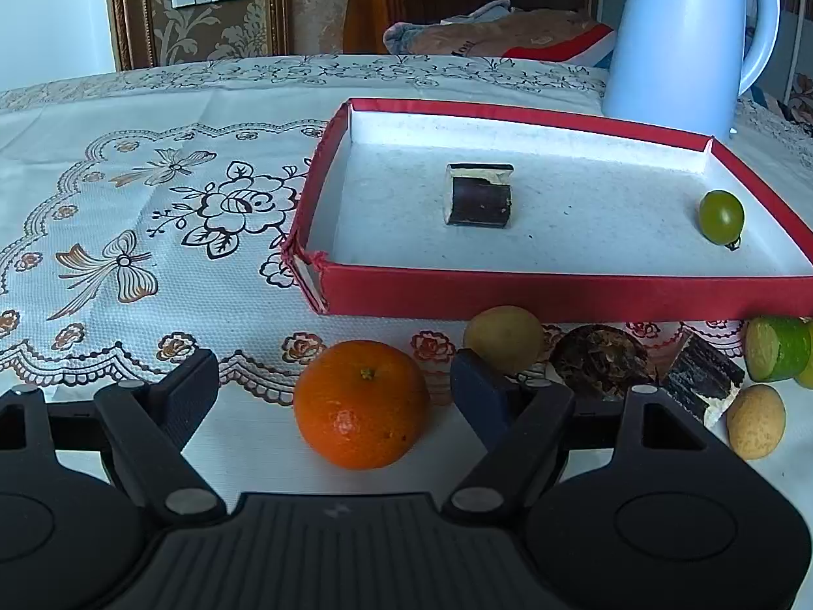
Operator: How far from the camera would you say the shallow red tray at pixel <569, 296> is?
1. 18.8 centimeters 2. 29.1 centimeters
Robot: 1. 18.8 centimeters
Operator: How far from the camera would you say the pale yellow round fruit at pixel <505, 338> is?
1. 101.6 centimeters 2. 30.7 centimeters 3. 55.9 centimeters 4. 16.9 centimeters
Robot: 4. 16.9 centimeters
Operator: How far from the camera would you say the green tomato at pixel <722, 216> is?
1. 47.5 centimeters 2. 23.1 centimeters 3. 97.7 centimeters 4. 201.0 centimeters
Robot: 2. 23.1 centimeters
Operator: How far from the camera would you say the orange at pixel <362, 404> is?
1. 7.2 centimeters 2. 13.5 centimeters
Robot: 2. 13.5 centimeters
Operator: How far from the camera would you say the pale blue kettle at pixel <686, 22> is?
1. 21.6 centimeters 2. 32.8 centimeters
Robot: 2. 32.8 centimeters
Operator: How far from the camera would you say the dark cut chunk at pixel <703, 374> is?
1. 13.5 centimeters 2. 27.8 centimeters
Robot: 1. 13.5 centimeters
